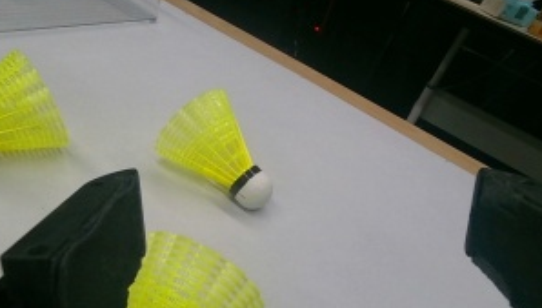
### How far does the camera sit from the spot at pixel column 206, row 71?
43.1 cm

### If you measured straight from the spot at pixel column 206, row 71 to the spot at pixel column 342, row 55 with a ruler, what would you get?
167.3 cm

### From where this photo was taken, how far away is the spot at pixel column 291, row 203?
29.7 cm

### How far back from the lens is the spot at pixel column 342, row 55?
199.6 cm

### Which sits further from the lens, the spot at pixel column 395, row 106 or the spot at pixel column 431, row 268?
the spot at pixel column 395, row 106

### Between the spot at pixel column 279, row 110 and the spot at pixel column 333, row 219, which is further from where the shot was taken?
the spot at pixel column 279, row 110

